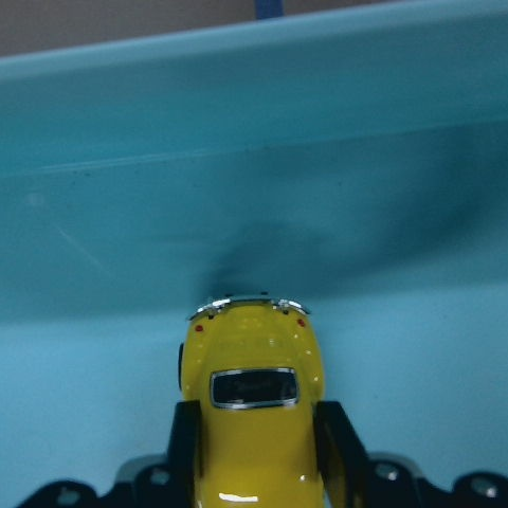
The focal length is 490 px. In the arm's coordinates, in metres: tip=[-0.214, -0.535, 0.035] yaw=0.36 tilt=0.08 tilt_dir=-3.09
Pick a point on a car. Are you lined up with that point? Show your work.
Car: pixel (251, 364)
Where the gripper would land: (258, 434)
Error right in the image ~ -0.003 m
Error up in the image ~ 0.024 m
Image right, in the arm's axes = (cos(yaw), sin(yaw)) = (cos(0.36), sin(0.36)) = (0.936, 0.352)
Image up, in the arm's axes = (-sin(yaw), cos(yaw)) = (-0.352, 0.936)
Move = error right * image right + error up * image up = -0.003 * (0.936, 0.352) + 0.024 * (-0.352, 0.936) = (-0.011, 0.021) m
Target = tip + move = (-0.214, -0.535) + (-0.011, 0.021) = (-0.225, -0.514) m
Distance to move = sqrt((-0.011)**2 + 0.021**2) = 0.024 m
Lined up (within 0.02 m)? 0.024 >= 0.02, so no
